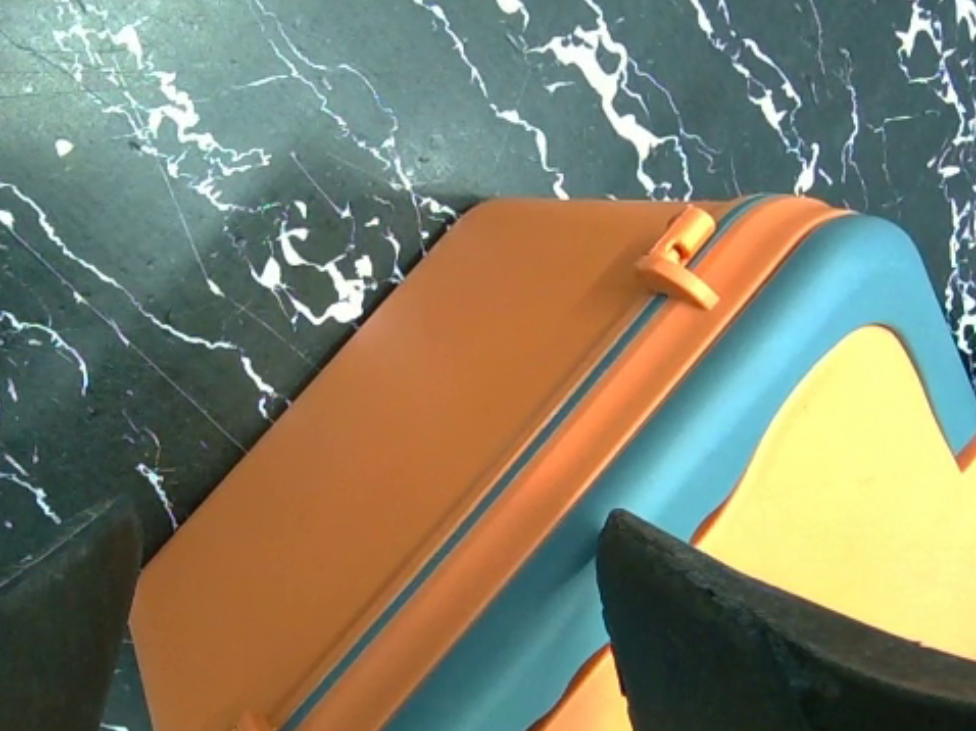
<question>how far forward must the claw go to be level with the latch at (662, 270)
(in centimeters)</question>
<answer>5.2 cm</answer>
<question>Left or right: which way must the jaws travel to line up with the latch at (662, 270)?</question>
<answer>right</answer>
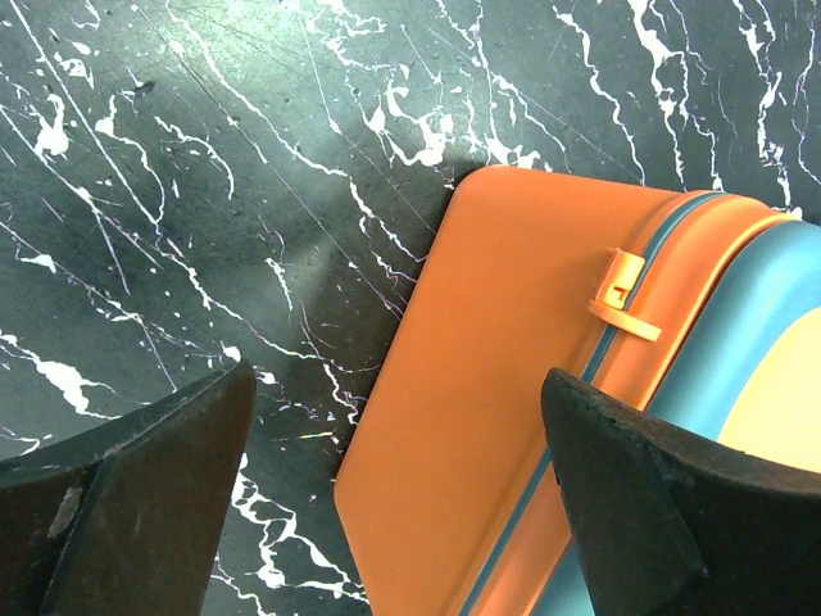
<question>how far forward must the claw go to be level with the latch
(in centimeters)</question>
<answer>1.9 cm</answer>
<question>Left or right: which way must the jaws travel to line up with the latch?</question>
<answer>right</answer>
